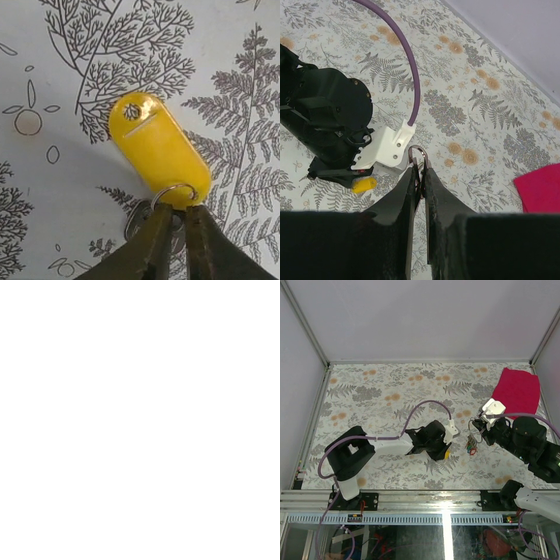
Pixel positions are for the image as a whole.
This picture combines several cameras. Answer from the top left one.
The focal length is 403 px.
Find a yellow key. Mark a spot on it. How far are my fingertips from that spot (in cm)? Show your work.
Where the fingertips would meet: pixel (176, 214), depth ≈ 14.9 cm
Yellow key: pixel (158, 151), depth ≈ 14.6 cm
Ahead = object depth - fingertip depth = 14.6 - 14.9 = -0.3 cm
Right of the fingertips ≈ -0.6 cm
Down from the fingertips ≈ -2.3 cm
Total distance = √(ahead² + right² + down²) = √((-0.3)² + (-0.6)² + (-2.3)²) = 2.4 cm
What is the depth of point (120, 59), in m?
0.140
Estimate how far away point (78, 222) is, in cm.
15.0
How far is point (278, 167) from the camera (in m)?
0.163
